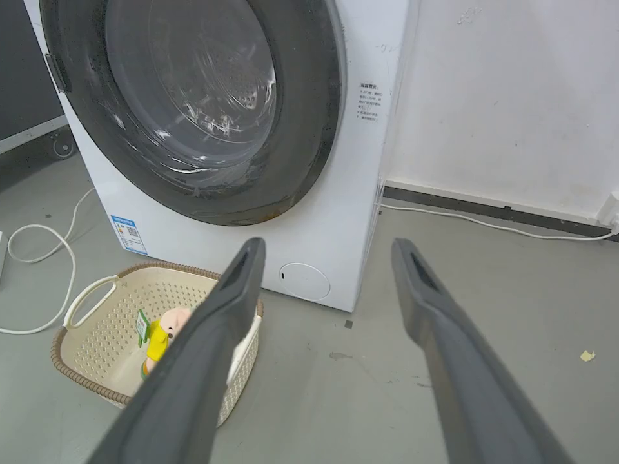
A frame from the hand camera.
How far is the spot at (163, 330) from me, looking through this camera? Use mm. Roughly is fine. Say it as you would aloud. Five hundred fifteen millimetres
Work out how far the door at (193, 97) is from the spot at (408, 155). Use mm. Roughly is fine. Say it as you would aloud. Six hundred eighty millimetres
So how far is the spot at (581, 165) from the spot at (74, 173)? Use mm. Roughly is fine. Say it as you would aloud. One thousand six hundred ninety-five millimetres
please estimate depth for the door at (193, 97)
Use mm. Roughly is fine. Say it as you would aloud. Five hundred thirty-nine millimetres
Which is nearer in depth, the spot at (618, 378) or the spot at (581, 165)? The spot at (618, 378)
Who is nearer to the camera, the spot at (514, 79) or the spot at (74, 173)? The spot at (514, 79)
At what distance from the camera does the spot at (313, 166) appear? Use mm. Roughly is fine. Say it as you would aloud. Four hundred forty-two millimetres
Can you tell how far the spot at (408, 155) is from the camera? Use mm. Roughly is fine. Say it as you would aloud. Nine hundred eighty-eight millimetres
